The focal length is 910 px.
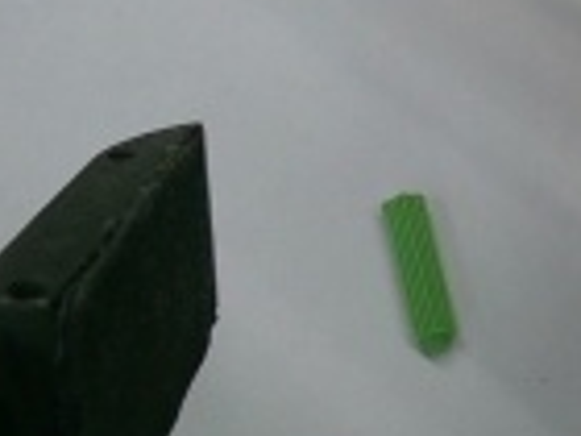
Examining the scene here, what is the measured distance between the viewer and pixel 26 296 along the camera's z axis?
0.069m

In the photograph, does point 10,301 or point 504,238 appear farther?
point 504,238

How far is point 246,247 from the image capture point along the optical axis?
0.500 ft

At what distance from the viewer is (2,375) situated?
6.9 cm

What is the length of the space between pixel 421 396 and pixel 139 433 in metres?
0.066

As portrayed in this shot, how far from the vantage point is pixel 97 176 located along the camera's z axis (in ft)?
0.284

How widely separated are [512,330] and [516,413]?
1.2cm

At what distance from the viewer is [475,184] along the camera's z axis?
148 millimetres

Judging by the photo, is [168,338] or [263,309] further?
[263,309]

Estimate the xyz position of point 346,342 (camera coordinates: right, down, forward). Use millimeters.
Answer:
(9, 19, 143)

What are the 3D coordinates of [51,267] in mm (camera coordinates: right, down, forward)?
(-17, 3, 71)

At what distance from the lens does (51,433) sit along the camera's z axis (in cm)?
7.0

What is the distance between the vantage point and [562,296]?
139mm

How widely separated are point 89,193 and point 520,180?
0.085 m

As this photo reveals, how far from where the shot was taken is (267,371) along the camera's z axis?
0.144 m

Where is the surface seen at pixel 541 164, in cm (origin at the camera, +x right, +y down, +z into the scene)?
(4.2, -0.9, 14.7)

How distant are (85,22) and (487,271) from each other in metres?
0.090

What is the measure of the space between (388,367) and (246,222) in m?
0.034

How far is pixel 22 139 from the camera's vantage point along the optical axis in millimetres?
169
